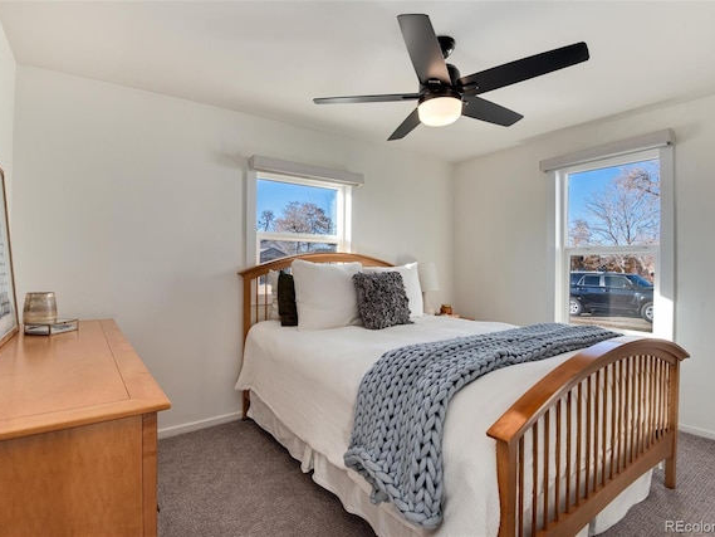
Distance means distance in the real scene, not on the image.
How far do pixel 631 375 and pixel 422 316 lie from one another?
63.7 inches

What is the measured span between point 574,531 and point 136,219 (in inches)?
109

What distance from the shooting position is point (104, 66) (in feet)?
7.23

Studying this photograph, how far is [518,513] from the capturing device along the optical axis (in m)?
1.19

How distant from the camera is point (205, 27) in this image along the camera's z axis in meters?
1.87

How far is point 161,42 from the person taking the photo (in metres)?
1.98

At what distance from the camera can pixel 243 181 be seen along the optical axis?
114 inches

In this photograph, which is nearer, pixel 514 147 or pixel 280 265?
pixel 280 265

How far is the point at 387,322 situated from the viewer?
2.70m

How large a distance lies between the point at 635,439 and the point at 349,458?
1.30m

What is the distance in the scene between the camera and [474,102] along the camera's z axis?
6.65 feet

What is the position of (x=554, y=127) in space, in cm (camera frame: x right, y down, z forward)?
(164, -117, 327)

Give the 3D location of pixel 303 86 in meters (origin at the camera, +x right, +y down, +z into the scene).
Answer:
(-0.35, -1.18, 2.48)

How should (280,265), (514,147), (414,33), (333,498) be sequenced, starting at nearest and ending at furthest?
(414,33), (333,498), (280,265), (514,147)

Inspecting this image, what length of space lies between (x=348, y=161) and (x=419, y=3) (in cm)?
182

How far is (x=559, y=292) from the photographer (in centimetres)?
353

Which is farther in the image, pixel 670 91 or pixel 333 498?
pixel 670 91

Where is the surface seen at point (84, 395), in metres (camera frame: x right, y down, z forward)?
(-0.68, 0.32, 0.94)

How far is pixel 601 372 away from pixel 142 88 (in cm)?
303

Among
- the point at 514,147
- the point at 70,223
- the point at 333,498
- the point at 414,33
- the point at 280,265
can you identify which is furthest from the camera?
the point at 514,147

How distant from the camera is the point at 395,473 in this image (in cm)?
134

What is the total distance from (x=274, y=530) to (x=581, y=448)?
4.32ft

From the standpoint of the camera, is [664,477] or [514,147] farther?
[514,147]
